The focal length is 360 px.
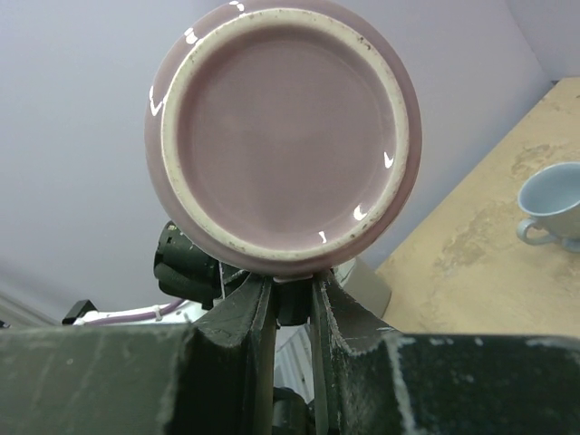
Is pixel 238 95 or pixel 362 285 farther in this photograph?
pixel 362 285

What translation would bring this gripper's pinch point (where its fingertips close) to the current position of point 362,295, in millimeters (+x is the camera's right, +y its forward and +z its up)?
(115, 478, -110)

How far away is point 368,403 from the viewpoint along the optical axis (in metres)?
0.04

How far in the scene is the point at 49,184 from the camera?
61.6 cm

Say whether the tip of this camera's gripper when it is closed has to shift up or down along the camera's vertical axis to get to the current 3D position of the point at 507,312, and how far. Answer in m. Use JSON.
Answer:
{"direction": "down", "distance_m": 0.104}

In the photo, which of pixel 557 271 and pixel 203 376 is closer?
pixel 203 376

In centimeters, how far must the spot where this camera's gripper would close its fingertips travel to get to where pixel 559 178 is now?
46.3

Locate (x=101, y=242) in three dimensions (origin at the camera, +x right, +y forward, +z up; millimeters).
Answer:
(-367, 662, -36)

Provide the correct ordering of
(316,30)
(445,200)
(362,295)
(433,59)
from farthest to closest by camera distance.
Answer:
1. (445,200)
2. (433,59)
3. (362,295)
4. (316,30)

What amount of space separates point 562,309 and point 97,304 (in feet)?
2.52

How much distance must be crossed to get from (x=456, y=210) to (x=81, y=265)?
0.72m

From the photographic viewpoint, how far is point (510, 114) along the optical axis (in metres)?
0.74

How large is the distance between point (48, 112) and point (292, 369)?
2.139ft

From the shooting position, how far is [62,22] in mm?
550

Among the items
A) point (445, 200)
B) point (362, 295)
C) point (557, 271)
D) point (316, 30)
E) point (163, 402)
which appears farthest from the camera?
point (445, 200)

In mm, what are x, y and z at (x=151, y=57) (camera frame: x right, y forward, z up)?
(-242, 588, 275)

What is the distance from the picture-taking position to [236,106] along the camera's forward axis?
0.317ft

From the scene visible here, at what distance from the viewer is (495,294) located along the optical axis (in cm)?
51.1

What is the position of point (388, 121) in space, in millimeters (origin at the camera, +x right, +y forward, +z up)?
(25, 99, 28)

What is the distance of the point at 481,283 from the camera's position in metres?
0.54

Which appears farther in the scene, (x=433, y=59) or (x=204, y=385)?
(x=433, y=59)

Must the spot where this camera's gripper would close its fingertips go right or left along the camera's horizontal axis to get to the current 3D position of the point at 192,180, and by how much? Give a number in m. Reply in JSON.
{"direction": "left", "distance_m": 0.027}

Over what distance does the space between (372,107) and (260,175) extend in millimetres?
36

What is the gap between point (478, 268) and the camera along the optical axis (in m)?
0.56

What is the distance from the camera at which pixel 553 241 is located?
0.47m

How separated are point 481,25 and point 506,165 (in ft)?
0.89

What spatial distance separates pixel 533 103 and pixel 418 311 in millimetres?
518
